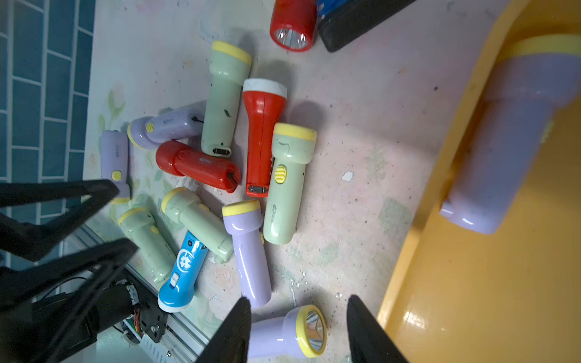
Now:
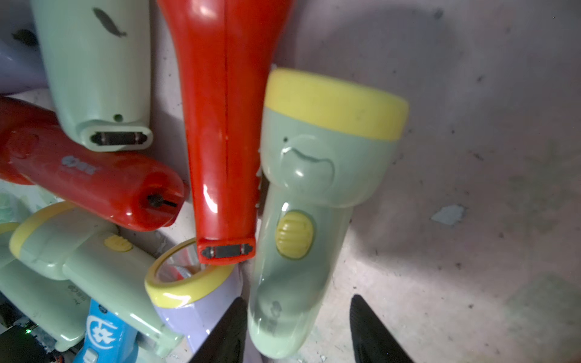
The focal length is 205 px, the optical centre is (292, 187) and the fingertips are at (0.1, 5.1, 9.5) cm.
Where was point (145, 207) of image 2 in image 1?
[227, 177]
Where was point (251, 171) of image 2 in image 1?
[268, 158]
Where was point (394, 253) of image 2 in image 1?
[330, 198]
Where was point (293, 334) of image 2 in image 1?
[280, 220]
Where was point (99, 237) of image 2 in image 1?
[196, 203]
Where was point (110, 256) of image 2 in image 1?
[201, 210]
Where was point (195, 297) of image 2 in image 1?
[243, 211]
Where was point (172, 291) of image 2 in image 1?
[234, 207]
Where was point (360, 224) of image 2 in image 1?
[315, 185]
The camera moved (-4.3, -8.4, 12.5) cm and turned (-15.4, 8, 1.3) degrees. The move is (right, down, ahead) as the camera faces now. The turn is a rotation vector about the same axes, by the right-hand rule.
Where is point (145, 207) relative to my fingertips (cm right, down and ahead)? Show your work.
In image 1: (227, 177)
Lens distortion: small
Corrected for the turn = (227, 177) rotated by (15.4, -8, -1.3) degrees = (188, 119)
Disparity in y = 119 − 207 = -88 px
Pixels from centre = 119 − 187 = -68 px
Depth = (focal length × move down − pixels from centre × move ahead) ÷ disparity = (205 × (-8.4) − (-68) × 12.5) ÷ (-88) = (-1722 − (-850)) ÷ (-88) = -872 ÷ (-88) = 9.9 cm
Right of the camera = (x − centre x) × depth ÷ focal length = (145 − 292) × 9.9 ÷ 205 = -7.1 cm
Down from the camera = (y − centre y) × depth ÷ focal length = (207 − 187) × 9.9 ÷ 205 = 1.0 cm
From the fingertips = (right, down, depth) − fingertips = (-7.1, 1.0, 9.9) − (0.1, 5.1, 9.5) = (-7.2, -4.1, 0.4) cm
Would the fingertips close on that exact spot? no
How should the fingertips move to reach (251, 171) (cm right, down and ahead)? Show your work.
In image 1: (268, 158)
Lens distortion: small
Corrected for the turn = (268, 158) rotated by (15.4, -8, -1.3) degrees = (234, 97)
Disparity in y = 97 − 171 = -74 px
Pixels from centre = 97 − 187 = -90 px
Depth = (focal length × move down − pixels from centre × move ahead) ÷ disparity = (205 × (-8.4) − (-90) × 12.5) ÷ (-74) = (-1722 − (-1125)) ÷ (-74) = -597 ÷ (-74) = 8.1 cm
Right of the camera = (x − centre x) × depth ÷ focal length = (251 − 292) × 8.1 ÷ 205 = -1.6 cm
Down from the camera = (y − centre y) × depth ÷ focal length = (171 − 187) × 8.1 ÷ 205 = -0.6 cm
From the fingertips = (right, down, depth) − fingertips = (-1.6, -0.6, 8.1) − (0.1, 5.1, 9.5) = (-1.7, -5.7, -1.4) cm
Would the fingertips close on that exact spot? no
